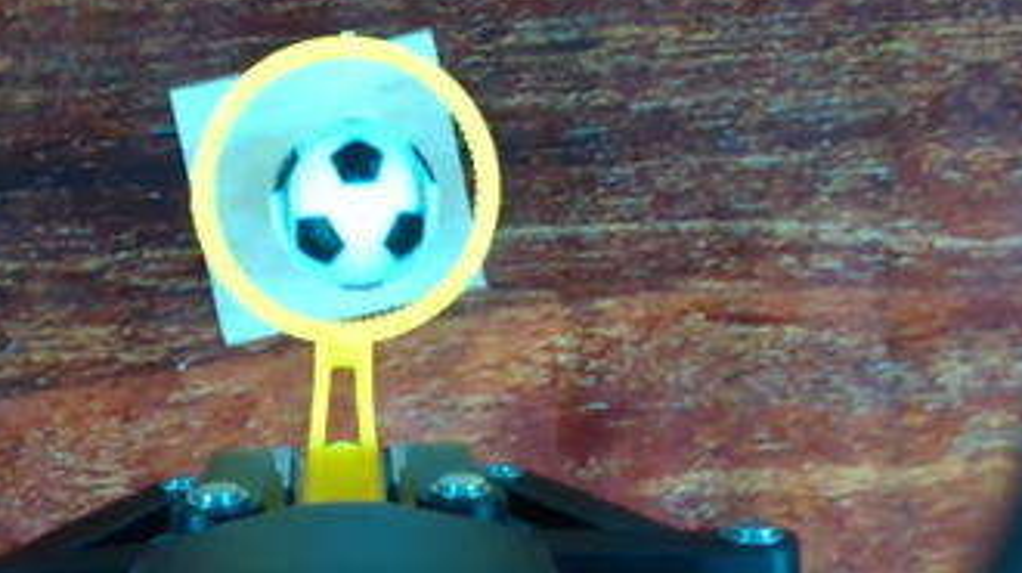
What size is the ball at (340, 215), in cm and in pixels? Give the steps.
Real size ~ 3.4 cm
Opposite edges: (295, 261), (414, 143)
Apparent size = sqrt((414 - 295)**2 + (261 - 143)**2) = 168 px
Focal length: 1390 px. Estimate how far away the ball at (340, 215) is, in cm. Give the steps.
Depth = focal length * real size / apparent size = 1390 * 3.4 / 168 = 28.1 cm
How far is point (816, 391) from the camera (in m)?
0.373
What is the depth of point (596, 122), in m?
0.372
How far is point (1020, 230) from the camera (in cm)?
37.2
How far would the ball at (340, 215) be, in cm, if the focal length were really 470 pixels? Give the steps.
Depth = focal length * real size / apparent size = 470 * 3.4 / 168 = 9.5 cm
